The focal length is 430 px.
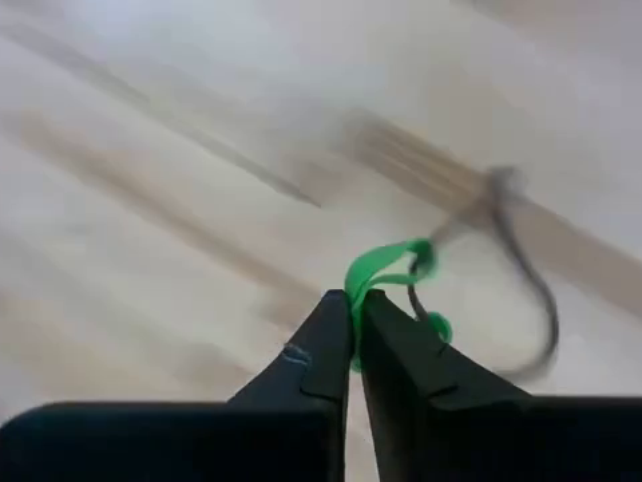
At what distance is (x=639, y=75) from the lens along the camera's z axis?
0.135 m

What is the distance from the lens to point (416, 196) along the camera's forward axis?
0.166m

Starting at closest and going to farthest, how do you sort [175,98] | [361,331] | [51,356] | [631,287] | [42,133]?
[361,331], [631,287], [175,98], [42,133], [51,356]

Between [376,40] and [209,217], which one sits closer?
[376,40]

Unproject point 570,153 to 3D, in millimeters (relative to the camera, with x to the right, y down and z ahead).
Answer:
(84, -30, 147)

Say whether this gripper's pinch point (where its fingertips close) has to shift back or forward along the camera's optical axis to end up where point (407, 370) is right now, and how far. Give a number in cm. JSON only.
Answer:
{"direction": "back", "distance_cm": 4.1}

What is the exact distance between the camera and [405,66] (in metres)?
0.153

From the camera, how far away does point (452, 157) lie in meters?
0.158

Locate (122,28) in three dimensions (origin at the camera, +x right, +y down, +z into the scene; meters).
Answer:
(-0.082, -0.087, 0.178)

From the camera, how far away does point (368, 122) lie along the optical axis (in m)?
0.162

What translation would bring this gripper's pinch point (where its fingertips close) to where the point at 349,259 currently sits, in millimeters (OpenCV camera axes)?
(2, -11, 72)

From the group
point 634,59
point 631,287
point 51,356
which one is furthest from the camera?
point 51,356

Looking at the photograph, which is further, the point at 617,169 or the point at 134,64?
the point at 134,64

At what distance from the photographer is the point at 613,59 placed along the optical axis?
13.6cm

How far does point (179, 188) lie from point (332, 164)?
7.1 centimetres

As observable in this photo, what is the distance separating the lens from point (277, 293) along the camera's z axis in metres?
0.196

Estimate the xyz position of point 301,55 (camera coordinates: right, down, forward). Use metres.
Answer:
(-0.007, -0.069, 0.161)

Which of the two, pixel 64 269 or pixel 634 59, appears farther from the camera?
pixel 64 269

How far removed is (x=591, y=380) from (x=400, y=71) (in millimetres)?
139

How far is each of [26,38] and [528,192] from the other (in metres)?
0.221

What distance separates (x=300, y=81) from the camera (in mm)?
165

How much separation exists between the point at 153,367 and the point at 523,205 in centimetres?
19.6

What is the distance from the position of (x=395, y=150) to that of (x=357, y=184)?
1.9 centimetres

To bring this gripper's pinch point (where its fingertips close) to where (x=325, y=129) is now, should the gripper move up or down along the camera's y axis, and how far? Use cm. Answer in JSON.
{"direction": "up", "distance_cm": 6.1}

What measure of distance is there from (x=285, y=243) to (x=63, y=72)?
125 millimetres

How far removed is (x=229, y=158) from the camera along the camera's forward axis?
0.182m

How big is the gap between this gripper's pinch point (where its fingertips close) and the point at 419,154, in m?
0.077
